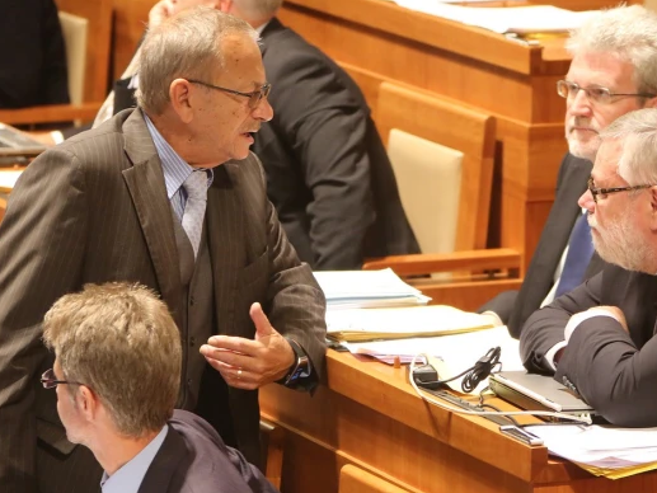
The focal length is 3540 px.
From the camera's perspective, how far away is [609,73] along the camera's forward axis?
7.58m

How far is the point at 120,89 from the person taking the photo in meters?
9.43

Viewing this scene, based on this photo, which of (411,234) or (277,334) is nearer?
(277,334)

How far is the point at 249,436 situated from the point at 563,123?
2.83 meters

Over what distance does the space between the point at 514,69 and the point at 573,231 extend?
5.08 ft

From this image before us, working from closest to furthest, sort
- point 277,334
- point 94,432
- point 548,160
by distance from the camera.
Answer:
point 94,432
point 277,334
point 548,160

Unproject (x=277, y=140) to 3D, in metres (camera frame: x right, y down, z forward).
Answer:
(-0.13, -0.28, 9.38)

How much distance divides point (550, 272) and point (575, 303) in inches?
33.0

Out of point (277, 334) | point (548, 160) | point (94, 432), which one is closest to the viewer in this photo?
point (94, 432)

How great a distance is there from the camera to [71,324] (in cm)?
535

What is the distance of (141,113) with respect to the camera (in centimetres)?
648

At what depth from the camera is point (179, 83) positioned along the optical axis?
21.0 ft

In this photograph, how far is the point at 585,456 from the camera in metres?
5.64

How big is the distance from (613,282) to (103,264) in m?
1.11

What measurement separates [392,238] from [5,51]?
336 centimetres

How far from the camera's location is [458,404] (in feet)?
20.0

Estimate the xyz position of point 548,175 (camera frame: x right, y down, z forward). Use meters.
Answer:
(0.58, -0.18, 9.28)

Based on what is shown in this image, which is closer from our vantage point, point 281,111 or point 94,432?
point 94,432

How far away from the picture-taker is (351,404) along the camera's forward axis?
6.65 meters

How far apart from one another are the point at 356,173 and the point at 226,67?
9.27ft

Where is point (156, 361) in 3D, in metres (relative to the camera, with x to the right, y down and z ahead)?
(-0.26, 0.17, 5.34)

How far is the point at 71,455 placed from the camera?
626 cm
